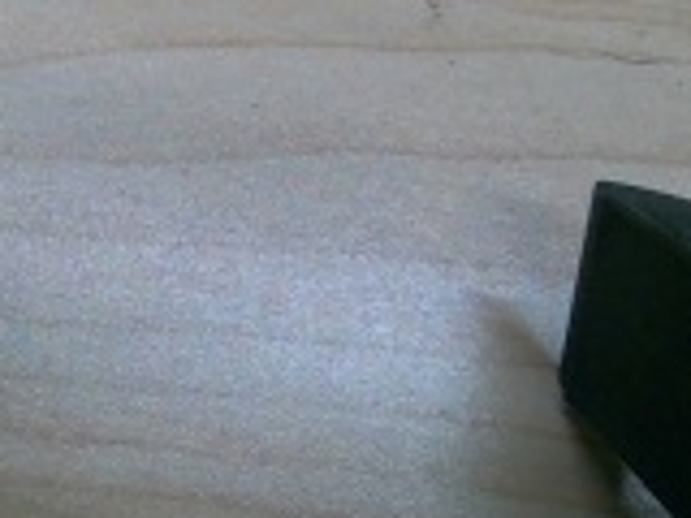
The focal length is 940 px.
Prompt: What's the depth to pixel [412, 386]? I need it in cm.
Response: 10.7 cm

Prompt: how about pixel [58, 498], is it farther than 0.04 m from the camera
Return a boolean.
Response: true

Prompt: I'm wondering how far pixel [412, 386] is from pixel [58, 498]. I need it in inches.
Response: 1.5 in

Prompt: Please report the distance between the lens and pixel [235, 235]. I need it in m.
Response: 0.109 m

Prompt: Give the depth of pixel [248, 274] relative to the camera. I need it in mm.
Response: 108 mm

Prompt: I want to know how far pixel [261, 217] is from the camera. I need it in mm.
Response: 111 mm

